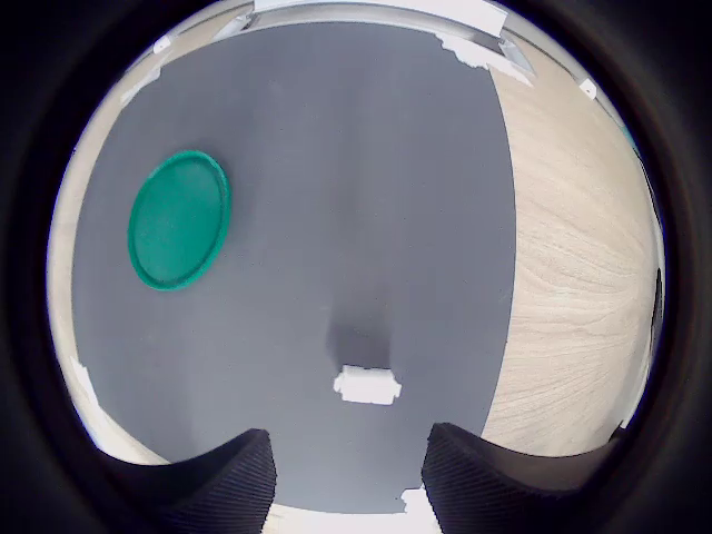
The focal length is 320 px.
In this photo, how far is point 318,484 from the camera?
15.0 centimetres

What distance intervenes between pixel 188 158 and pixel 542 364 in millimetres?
263

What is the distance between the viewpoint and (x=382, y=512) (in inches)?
5.98

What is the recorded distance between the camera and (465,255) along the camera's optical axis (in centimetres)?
16.1

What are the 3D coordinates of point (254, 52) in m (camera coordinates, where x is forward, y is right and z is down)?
(0.160, -0.084, -0.180)

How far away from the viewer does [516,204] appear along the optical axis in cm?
16.5

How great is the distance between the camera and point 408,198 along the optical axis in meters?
0.160

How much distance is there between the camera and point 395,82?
0.538ft

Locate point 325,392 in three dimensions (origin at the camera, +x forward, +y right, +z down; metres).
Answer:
(0.153, -0.017, 0.060)

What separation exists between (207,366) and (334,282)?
3.47 inches

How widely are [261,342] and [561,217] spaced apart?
0.206 metres

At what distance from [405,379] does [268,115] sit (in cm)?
17.2

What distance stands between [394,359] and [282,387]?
6.1 cm

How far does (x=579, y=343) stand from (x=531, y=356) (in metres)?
0.057

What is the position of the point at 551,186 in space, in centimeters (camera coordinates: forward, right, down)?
(16.8, 13.6, -6.3)

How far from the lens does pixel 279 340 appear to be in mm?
153

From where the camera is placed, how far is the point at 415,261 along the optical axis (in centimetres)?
15.9

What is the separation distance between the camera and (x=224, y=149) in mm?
156
